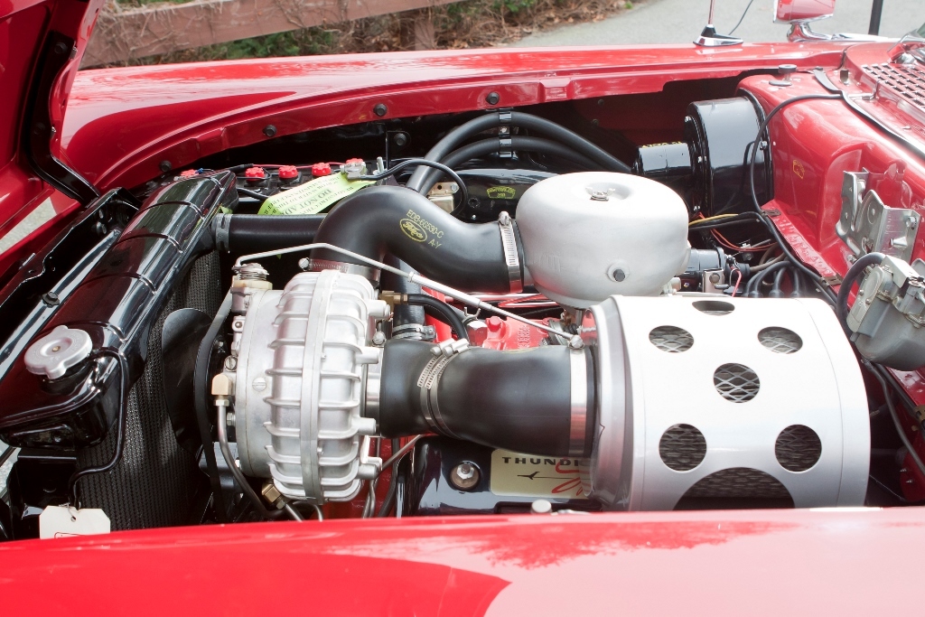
So how far is the hose clamp @ 578,402 from the black rubber hose @ 205,404?
approximately 0.362 m

Please report the distance between the lens and the black rubber hose @ 205,404.
approximately 1.087 m

How much extra depth does pixel 449,275 have over the hose clamp @ 578,402?
approximately 0.239 m

Is it pixel 798,433 or pixel 401,245 that's farther from the camera?
pixel 401,245

Find the distance between the air intake tube @ 490,397 and the camera.
approximately 1.046 m

